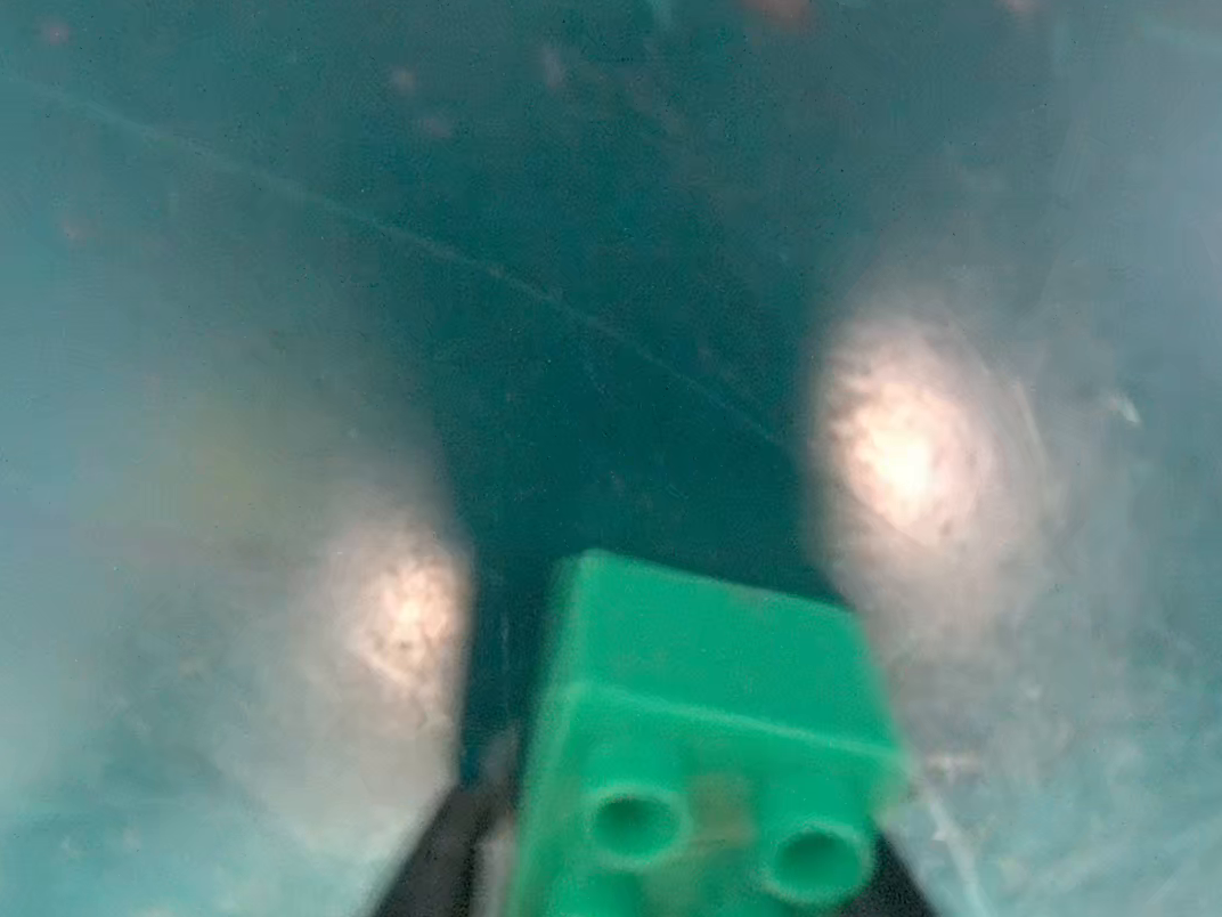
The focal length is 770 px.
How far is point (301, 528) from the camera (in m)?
0.082
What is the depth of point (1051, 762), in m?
0.093
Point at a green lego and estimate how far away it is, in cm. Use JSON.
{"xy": [702, 772], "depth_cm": 6.8}
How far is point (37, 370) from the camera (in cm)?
7.6
